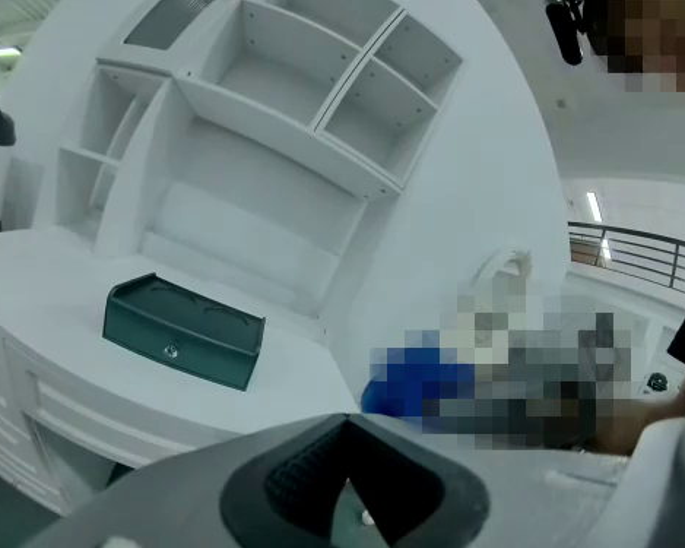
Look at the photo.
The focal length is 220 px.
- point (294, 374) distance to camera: 42.0 centimetres
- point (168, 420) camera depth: 18.9 centimetres
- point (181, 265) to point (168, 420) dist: 61.9 centimetres
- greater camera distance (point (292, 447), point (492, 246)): Point (492, 246)
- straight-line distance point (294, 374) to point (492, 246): 112.8 centimetres
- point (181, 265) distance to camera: 66.3 centimetres
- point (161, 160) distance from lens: 53.7 centimetres
